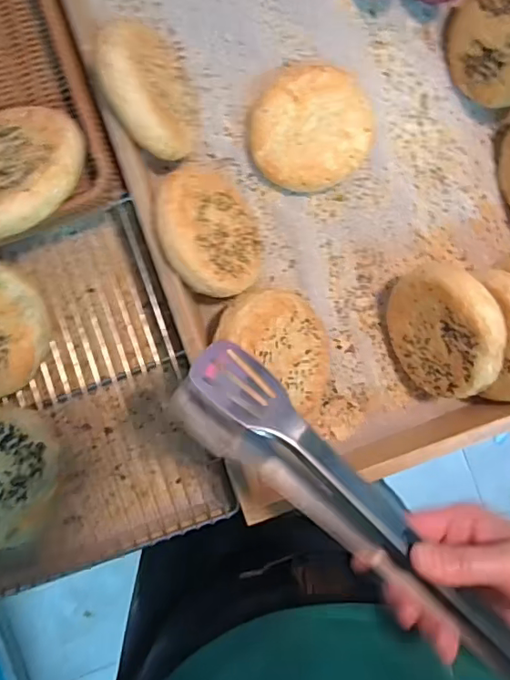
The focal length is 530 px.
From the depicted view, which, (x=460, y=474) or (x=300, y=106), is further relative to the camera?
(x=460, y=474)

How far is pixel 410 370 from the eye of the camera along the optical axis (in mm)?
488

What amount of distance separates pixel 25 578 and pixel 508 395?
1.503 ft

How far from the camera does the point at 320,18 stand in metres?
0.50

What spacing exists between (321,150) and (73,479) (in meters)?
0.39

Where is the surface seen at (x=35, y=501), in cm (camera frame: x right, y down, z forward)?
(-18.3, 13.3, 46.0)

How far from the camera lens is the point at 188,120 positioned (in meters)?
0.47

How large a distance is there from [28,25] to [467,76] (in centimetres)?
40.2

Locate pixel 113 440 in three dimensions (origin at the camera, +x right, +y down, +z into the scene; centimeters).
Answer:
(-13.9, 9.7, 53.5)

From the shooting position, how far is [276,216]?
0.51m

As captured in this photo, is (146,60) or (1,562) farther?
(1,562)

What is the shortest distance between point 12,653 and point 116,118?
1.38 m

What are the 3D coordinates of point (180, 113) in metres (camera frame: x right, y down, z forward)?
(-0.066, -0.203, 0.458)

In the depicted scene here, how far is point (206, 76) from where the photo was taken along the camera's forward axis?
50.5cm

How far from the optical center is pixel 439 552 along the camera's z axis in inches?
12.03

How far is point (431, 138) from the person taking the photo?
503 millimetres

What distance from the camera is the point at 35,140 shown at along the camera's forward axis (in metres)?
0.41

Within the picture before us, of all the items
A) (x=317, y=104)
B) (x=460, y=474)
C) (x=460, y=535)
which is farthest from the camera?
(x=460, y=474)

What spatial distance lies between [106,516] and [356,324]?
0.31 meters

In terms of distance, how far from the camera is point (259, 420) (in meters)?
0.32

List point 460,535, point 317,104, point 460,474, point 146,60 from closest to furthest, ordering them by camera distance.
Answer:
1. point 460,535
2. point 146,60
3. point 317,104
4. point 460,474

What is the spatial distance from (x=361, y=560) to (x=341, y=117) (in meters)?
0.37

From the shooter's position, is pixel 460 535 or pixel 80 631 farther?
pixel 80 631
